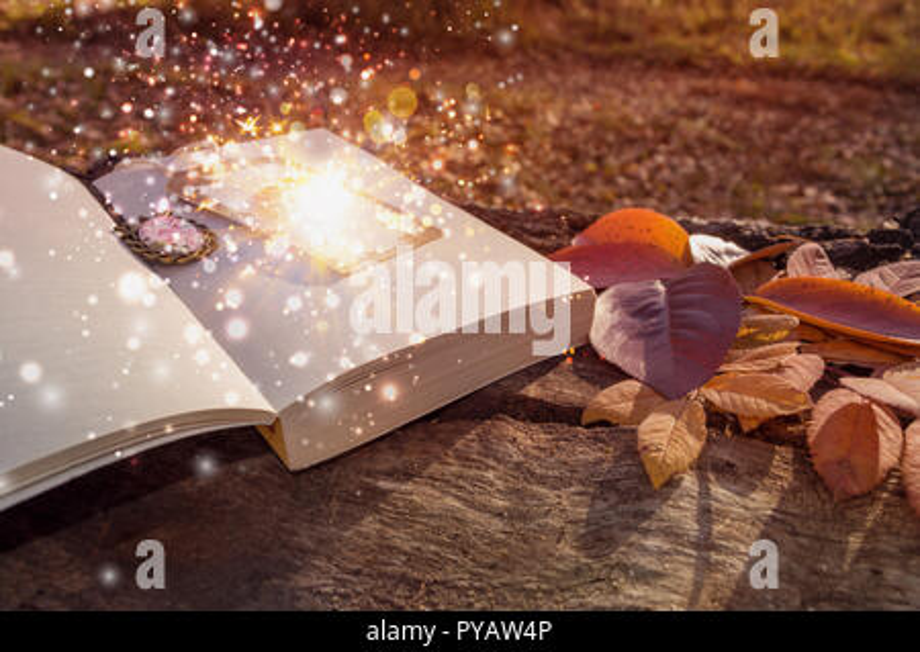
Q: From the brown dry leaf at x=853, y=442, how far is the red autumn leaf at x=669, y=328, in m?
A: 0.074
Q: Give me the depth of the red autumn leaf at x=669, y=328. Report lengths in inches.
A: 16.6
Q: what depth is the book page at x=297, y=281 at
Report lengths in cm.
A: 41.5
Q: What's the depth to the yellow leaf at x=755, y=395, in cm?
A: 40.3
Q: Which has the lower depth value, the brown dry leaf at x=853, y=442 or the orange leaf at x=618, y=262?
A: brown dry leaf
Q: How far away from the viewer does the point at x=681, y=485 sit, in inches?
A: 15.1
